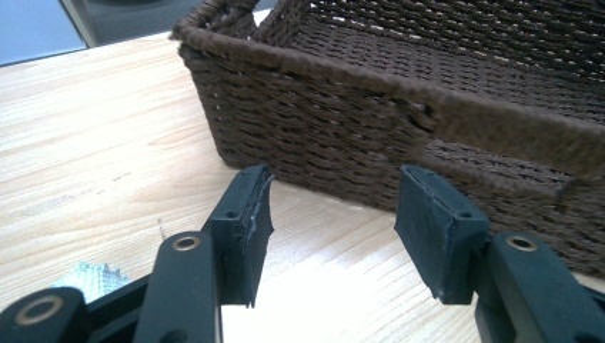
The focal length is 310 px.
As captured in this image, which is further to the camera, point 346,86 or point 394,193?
point 394,193

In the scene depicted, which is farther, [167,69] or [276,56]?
[167,69]

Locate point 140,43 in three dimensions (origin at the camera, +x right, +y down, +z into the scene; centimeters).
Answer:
(-19.6, -15.5, 37.2)

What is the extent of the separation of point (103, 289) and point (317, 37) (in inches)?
13.15

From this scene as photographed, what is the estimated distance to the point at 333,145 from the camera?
211mm

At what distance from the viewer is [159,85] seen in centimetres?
32.7

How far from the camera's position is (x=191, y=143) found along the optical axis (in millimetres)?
279

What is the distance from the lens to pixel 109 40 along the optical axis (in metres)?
1.394

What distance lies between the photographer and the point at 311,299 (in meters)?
0.203

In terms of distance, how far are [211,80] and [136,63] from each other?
0.665 feet

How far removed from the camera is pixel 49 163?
259mm

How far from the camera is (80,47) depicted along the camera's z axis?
127.8 centimetres

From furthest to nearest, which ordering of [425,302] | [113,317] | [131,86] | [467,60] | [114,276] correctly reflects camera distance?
1. [467,60]
2. [131,86]
3. [425,302]
4. [114,276]
5. [113,317]

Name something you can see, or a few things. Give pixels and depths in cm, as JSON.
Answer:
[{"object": "table", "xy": [314, 300], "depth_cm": 20.2}]

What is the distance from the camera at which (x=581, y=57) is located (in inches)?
13.69

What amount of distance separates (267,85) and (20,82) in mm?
302

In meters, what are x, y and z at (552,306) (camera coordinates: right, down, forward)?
(0.040, 0.022, 0.050)

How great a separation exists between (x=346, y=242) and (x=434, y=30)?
0.965 ft
